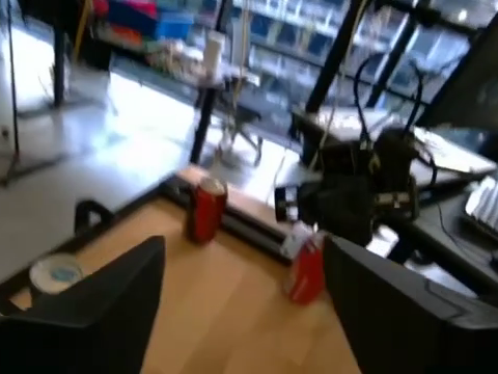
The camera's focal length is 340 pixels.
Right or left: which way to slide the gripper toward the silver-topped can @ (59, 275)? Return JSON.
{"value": "left"}
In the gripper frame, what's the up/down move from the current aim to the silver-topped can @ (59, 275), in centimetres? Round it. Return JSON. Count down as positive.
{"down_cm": 15}
